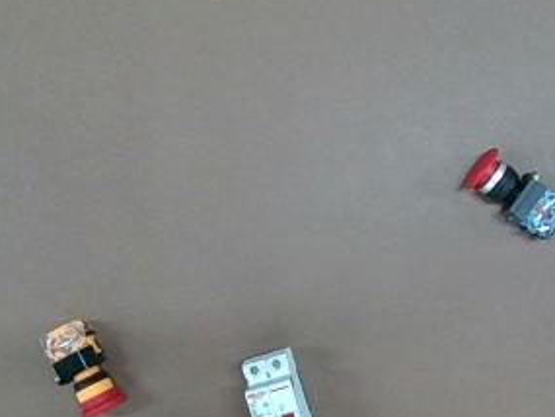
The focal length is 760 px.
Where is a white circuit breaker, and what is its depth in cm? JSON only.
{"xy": [281, 416], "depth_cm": 55.9}
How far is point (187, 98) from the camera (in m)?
0.604
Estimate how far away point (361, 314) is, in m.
0.617
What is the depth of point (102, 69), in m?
0.603
